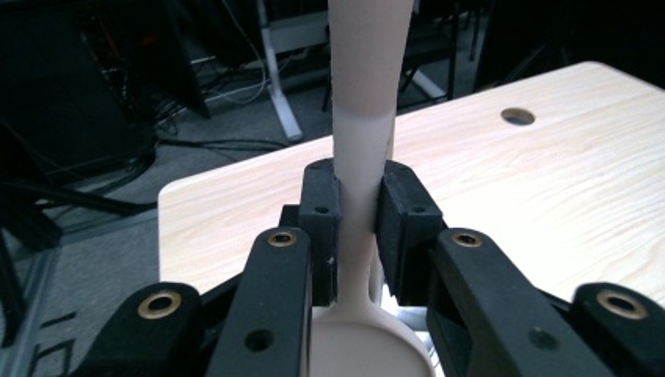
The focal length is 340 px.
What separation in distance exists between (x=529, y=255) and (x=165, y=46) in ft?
5.120

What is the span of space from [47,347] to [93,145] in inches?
29.22

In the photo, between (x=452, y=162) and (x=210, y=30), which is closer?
(x=452, y=162)

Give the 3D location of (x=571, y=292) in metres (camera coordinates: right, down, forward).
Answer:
(0.236, 0.103, 0.334)

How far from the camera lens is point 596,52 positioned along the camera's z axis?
3.785ft

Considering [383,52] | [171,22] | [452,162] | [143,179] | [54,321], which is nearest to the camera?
[383,52]

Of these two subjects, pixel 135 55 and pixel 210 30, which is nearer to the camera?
pixel 135 55

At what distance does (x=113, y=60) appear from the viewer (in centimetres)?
159.0

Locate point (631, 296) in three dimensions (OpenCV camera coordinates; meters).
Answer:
(0.053, 0.019, 0.060)

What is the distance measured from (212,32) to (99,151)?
0.921m

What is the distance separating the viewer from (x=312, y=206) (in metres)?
0.082

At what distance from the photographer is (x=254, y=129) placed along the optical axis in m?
1.626

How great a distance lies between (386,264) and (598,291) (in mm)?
45

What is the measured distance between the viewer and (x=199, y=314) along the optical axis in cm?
6.2

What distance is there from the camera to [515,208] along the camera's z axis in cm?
41.0

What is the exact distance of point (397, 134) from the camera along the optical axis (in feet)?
1.721

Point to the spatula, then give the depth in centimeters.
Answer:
(361, 134), 8.4 centimeters

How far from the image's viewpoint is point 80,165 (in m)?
1.339
